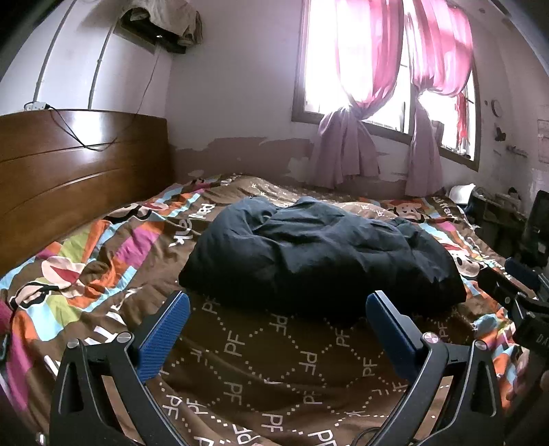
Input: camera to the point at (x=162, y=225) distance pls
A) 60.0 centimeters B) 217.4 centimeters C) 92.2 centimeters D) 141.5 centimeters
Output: A) 60.0 centimeters
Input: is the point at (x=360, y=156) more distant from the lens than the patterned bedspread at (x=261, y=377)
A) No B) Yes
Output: B) Yes
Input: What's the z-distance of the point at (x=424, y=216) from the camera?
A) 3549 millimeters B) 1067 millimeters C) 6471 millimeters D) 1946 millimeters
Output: B) 1067 millimeters
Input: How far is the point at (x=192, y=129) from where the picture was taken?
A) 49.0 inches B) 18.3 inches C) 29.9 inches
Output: A) 49.0 inches
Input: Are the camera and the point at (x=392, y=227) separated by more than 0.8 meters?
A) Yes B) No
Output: B) No
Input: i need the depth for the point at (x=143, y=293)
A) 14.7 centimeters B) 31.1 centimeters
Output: B) 31.1 centimeters
